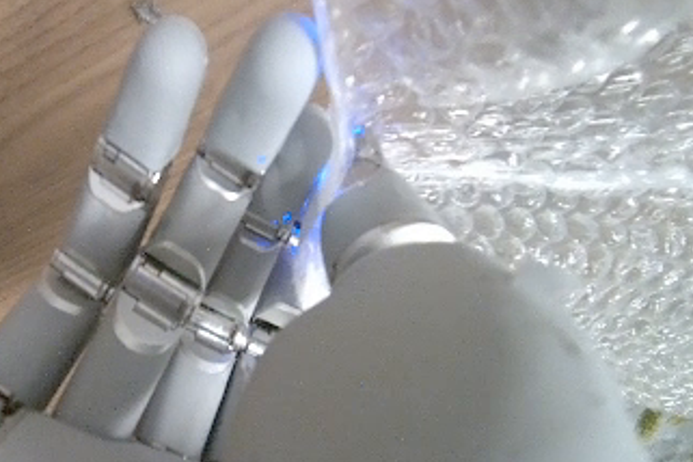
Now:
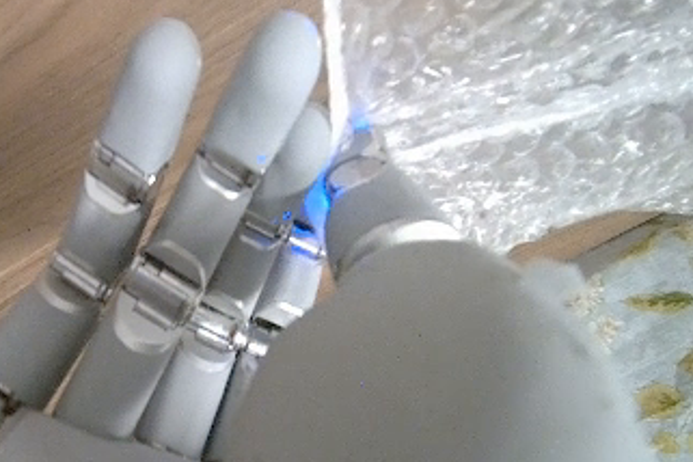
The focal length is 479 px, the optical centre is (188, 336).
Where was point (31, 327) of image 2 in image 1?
moved
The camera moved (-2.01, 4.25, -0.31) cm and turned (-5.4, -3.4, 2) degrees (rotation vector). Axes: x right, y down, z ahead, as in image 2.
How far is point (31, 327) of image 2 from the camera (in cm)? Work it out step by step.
In image 1: it moved, so can't triangulate
Depth by eye: about 9.5 cm
